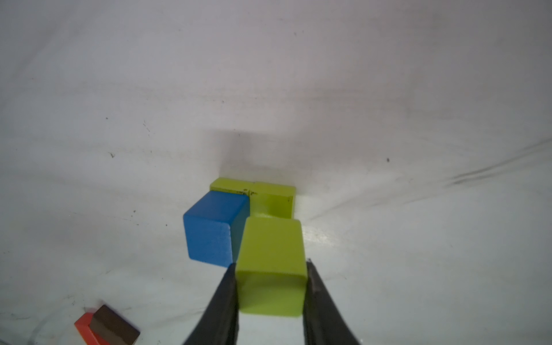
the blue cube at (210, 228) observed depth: 0.107 m
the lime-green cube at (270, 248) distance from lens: 0.088 m
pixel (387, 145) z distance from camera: 0.114 m
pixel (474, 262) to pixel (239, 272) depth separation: 0.043 m
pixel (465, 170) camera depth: 0.108 m
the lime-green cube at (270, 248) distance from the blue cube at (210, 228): 0.038 m
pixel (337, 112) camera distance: 0.115 m
